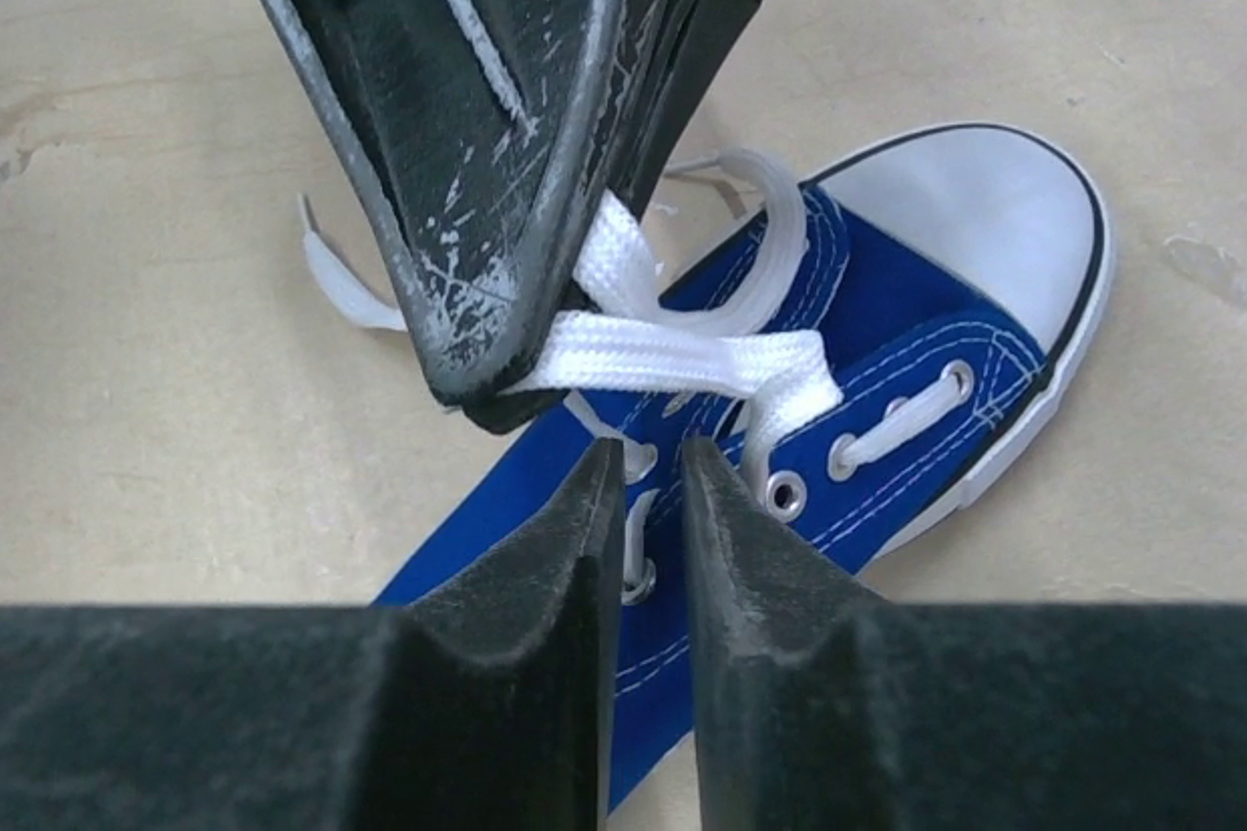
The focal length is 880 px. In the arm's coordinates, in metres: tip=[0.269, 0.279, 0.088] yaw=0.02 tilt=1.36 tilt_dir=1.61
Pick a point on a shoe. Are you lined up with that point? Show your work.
Shoe: at (918, 268)
Spot straight below the gripper: (650, 451)
Gap right in the picture ~ 0.056 m
Gap up in the picture ~ 0.052 m
Picture right, in the arm's axes = (cos(yaw), sin(yaw)) = (cos(0.02), sin(0.02)) = (1.000, 0.020)
Picture up, in the arm's axes = (-sin(yaw), cos(yaw)) = (-0.020, 1.000)
Move = gap right * picture right + gap up * picture up = 0.056 * (1.000, 0.020) + 0.052 * (-0.020, 1.000) = (0.055, 0.053) m
Goal = tip + move = (0.269, 0.279) + (0.055, 0.053) = (0.324, 0.332) m
Length of the move = sqrt(0.055**2 + 0.053**2) = 0.076 m
Lined up (within 0.02 m)? 0.076 >= 0.02, so no
